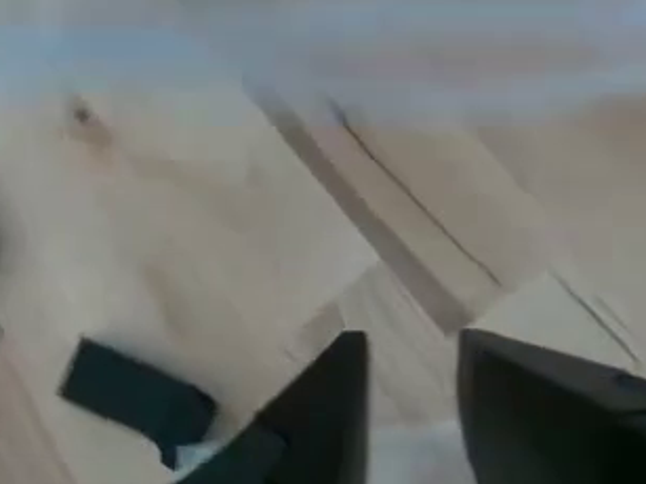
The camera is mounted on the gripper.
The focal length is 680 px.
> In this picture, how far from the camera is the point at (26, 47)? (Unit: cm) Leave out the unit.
25.4
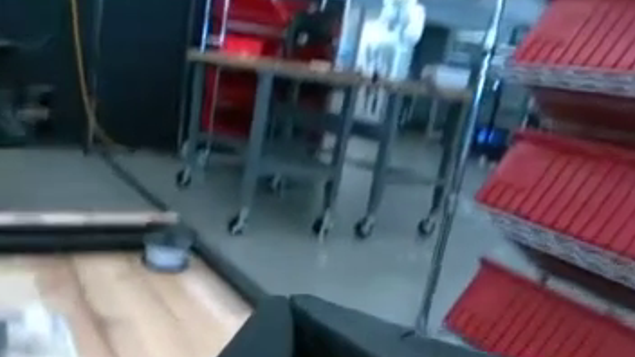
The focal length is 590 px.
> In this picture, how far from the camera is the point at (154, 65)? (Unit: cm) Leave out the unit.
402.5
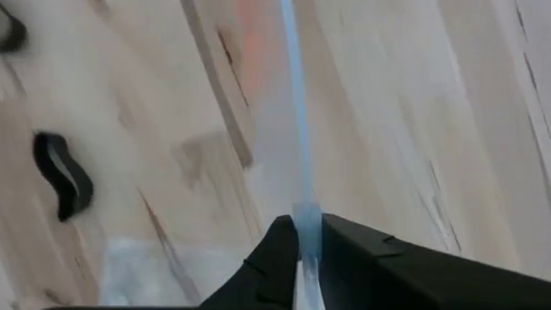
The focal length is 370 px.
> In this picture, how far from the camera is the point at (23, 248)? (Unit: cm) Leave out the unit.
23.0
